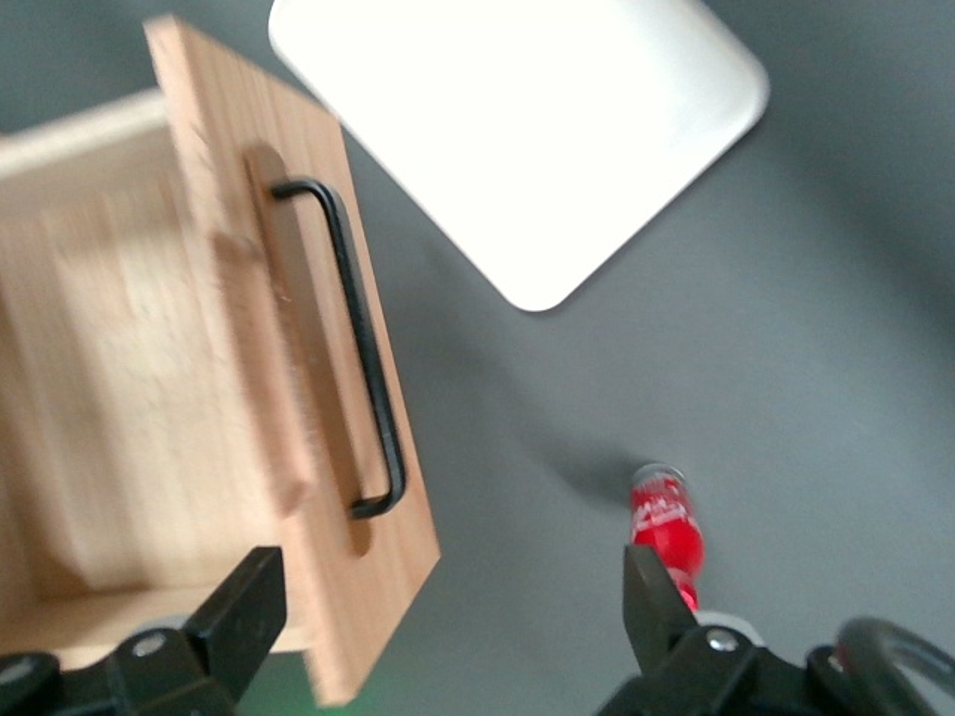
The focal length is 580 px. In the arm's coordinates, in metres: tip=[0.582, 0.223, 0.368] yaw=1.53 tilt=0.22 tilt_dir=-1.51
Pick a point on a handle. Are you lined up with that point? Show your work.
Handle: pixel (363, 331)
Spot straight below the gripper: (570, 352)
Gap right in the image ≈ -0.073 m
Gap up in the image ≈ 0.049 m
Image right, in the arm's axes = (cos(yaw), sin(yaw)) = (cos(1.53), sin(1.53)) = (0.041, 0.999)
Image up, in the arm's axes = (-sin(yaw), cos(yaw)) = (-0.999, 0.041)
Move = gap right · image right + gap up · image up = -0.073 · (0.041, 0.999) + 0.049 · (-0.999, 0.041) = (-0.052, -0.071) m
Goal = tip + move = (0.582, 0.223) + (-0.052, -0.071) = (0.530, 0.152) m
Distance to move = √((-0.052)² + (-0.071)²) = 0.088 m
Lined up (within 0.02 m)? 0.088 ≥ 0.02, so no
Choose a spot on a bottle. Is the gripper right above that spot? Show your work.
Bottle: pixel (666, 530)
Spot straight below the gripper: (570, 352)
Gap right in the image ≈ 0.081 m
Gap up in the image ≈ -0.117 m
Image right, in the arm's axes = (cos(yaw), sin(yaw)) = (cos(1.53), sin(1.53)) = (0.041, 0.999)
Image up, in the arm's axes = (-sin(yaw), cos(yaw)) = (-0.999, 0.041)
Move = gap right · image right + gap up · image up = 0.081 · (0.041, 0.999) + (-0.117) · (-0.999, 0.041) = (0.120, 0.076) m
Goal = tip + move = (0.582, 0.223) + (0.120, 0.076) = (0.702, 0.299) m
Distance to move = √(0.120² + 0.076²) = 0.142 m
Lined up (within 0.02 m)? 0.142 ≥ 0.02, so no
